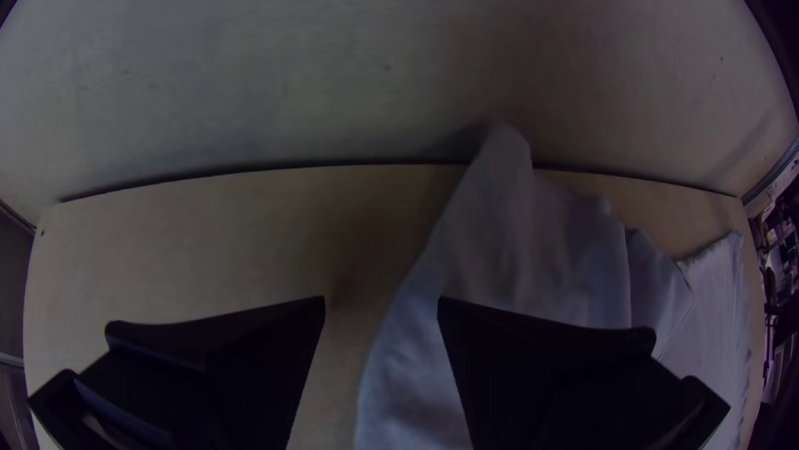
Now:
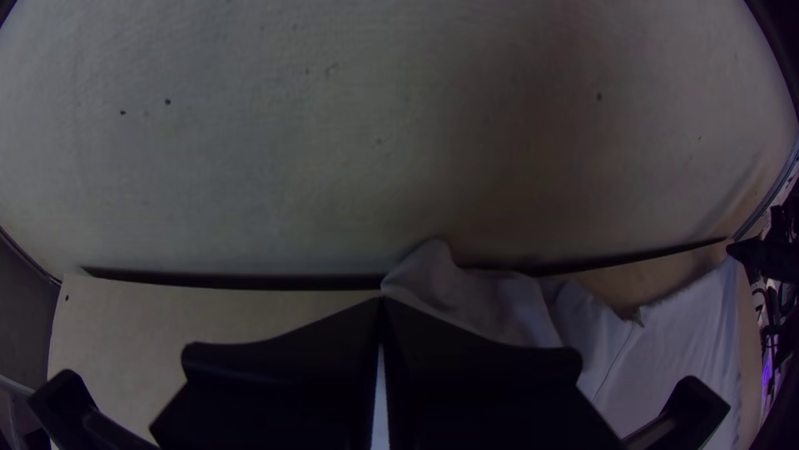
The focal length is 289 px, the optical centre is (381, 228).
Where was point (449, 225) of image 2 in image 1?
[481, 78]
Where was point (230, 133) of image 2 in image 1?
out of view
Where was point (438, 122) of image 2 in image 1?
out of view
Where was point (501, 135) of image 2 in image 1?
out of view
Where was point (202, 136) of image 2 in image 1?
out of view
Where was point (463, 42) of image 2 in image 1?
out of view
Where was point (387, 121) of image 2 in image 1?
out of view
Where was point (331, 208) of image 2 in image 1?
[343, 41]
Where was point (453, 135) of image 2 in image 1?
out of view
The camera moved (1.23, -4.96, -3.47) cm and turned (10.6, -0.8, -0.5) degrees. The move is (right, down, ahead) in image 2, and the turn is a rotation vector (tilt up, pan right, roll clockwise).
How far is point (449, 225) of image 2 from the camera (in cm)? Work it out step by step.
Match in image 1: (481, 78)
Lens distortion: too large to triangulate
Depth: about 17.2 cm
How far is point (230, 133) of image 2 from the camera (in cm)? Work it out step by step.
Match in image 1: out of view, so can't triangulate
Depth: about 10.6 cm
